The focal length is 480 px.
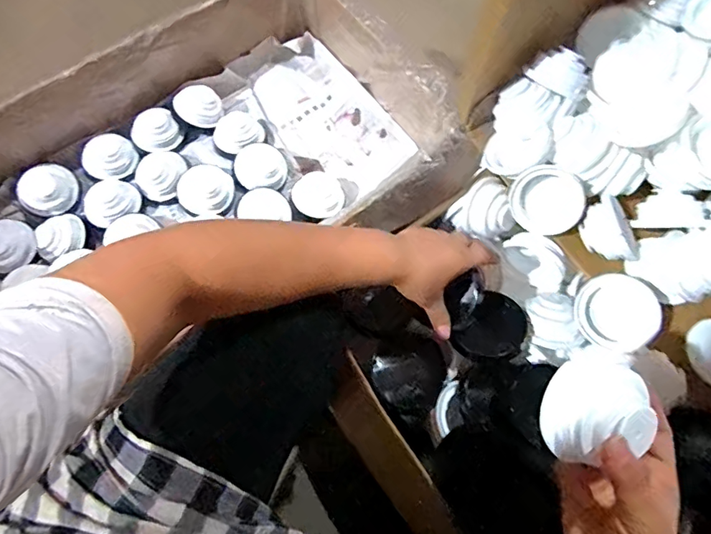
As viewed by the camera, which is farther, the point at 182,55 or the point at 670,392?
the point at 182,55

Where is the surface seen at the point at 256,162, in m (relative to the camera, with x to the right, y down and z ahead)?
(-0.157, -0.168, 0.769)

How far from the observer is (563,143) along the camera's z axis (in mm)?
562

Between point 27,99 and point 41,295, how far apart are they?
0.55 m

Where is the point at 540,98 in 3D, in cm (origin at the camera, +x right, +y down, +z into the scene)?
(22.3, -20.3, 56.4)

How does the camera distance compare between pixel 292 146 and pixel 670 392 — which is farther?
pixel 292 146

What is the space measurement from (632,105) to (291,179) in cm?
50.4

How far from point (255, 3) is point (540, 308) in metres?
0.64

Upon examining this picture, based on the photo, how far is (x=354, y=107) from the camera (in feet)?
2.75

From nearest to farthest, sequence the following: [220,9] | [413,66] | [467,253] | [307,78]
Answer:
[467,253], [413,66], [220,9], [307,78]

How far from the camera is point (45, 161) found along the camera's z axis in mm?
763

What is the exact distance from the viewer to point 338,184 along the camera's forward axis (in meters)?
0.78

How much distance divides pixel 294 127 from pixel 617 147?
0.52m

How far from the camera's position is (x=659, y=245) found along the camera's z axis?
554 millimetres

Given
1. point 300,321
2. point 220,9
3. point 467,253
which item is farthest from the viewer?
point 220,9

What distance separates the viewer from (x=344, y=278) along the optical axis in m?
0.42

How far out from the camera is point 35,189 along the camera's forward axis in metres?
0.75

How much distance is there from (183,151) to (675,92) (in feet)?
2.33

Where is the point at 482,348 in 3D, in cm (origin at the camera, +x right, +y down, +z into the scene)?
(14.4, 9.1, 55.0)

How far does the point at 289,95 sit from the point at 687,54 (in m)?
0.59

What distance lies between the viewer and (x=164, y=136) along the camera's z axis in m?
0.80

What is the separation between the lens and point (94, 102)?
0.73m

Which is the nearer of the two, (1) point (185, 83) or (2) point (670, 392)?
(2) point (670, 392)
